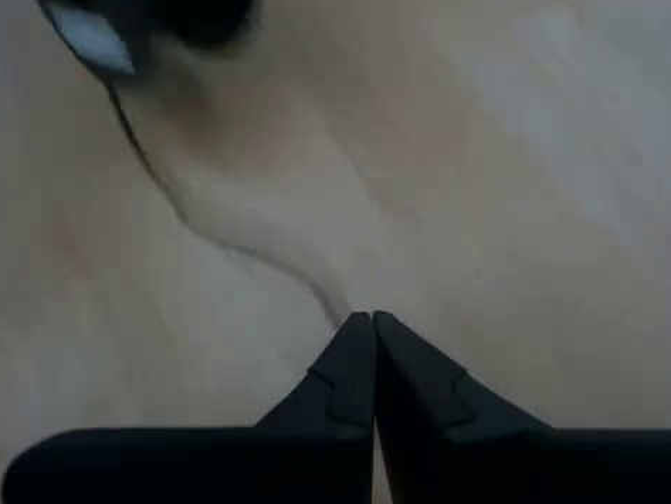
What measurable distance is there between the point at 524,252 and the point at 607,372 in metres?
0.035

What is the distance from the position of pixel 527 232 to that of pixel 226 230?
8.4cm

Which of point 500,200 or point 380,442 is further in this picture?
point 500,200

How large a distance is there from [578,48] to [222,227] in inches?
4.68

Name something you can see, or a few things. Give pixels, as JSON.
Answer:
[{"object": "cord", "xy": [335, 314]}]

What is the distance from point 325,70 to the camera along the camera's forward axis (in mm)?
146

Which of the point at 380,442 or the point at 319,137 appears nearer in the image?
the point at 380,442

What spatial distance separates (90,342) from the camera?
13.0 centimetres

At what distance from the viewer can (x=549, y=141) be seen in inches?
5.17

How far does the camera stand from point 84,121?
15.1 cm

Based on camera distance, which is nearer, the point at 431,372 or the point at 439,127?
the point at 431,372

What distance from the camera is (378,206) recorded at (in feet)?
0.432

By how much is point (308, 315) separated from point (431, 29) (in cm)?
9.8

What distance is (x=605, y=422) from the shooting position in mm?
111

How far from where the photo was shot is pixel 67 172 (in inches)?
5.75

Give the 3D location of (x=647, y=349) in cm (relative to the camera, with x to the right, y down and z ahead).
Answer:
(7.7, 2.4, 11.4)

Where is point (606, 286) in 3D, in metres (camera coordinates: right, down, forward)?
(0.070, 0.009, 0.119)

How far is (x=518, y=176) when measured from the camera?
13.0 centimetres
